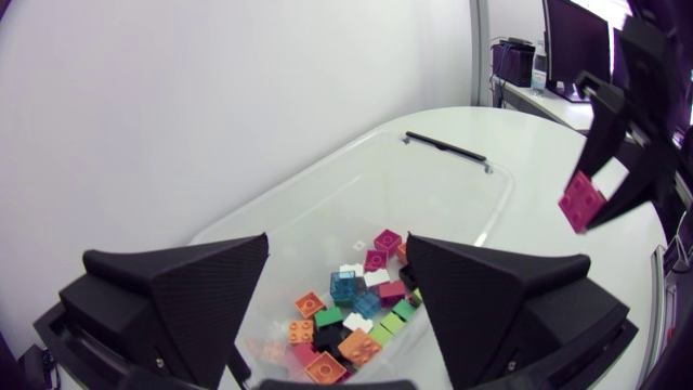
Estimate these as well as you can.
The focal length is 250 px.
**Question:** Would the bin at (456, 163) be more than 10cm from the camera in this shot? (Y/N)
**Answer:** Y

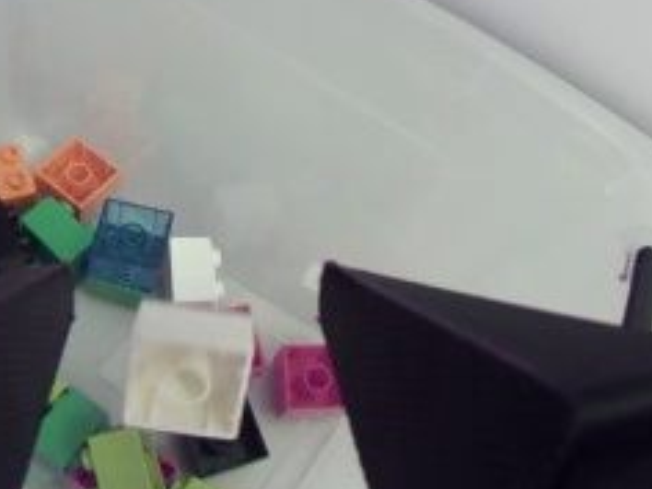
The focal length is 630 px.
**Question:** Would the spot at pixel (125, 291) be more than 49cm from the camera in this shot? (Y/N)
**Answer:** N

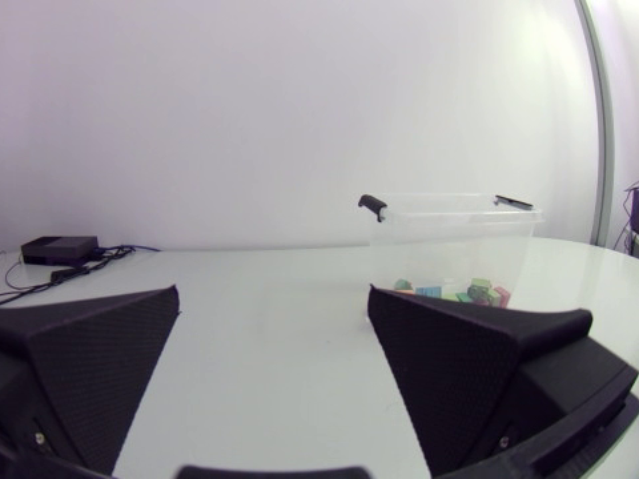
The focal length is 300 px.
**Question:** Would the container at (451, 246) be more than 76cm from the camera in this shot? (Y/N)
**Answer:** N

